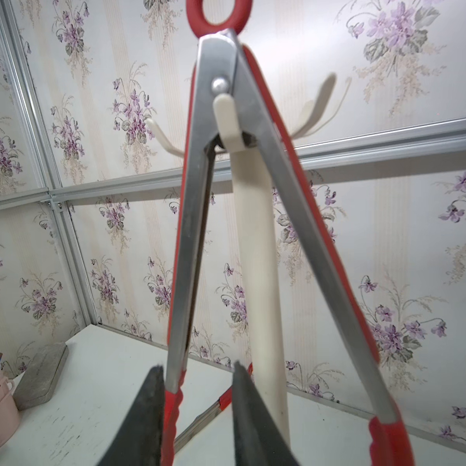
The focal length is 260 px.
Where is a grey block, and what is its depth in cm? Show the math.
Position in the image: (43, 376)
Endpoints: (26, 370), (57, 382)
Apparent size = sqrt((57 - 26)^2 + (382 - 370)^2) = 33 px
True size: about 7.7 cm
Distance = focal length * true size / apparent size = 260 * 7.7 / 33 = 60.7 cm
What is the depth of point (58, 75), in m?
0.619
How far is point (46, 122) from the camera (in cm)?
68.6
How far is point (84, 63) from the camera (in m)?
0.569
